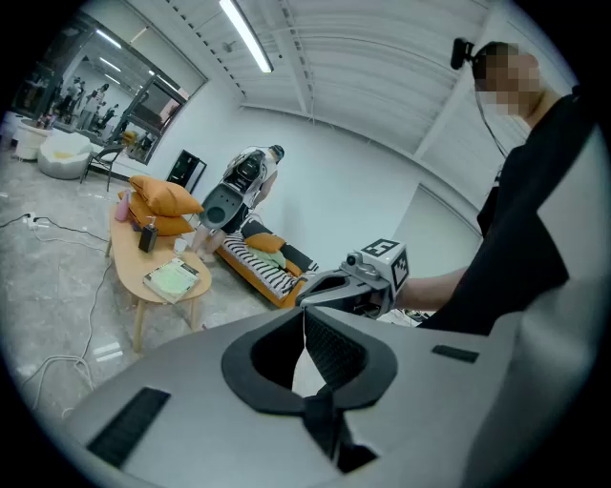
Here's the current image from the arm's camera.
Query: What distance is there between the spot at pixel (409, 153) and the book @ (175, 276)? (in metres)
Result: about 2.668 metres
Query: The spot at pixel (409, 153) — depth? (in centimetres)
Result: about 156.7 centimetres
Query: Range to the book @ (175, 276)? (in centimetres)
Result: about 50.2 centimetres
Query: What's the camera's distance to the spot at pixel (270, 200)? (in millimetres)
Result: about 2182 millimetres
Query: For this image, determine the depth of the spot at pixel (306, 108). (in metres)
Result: about 1.883 metres
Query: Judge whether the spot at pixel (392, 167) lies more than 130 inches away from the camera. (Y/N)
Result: N
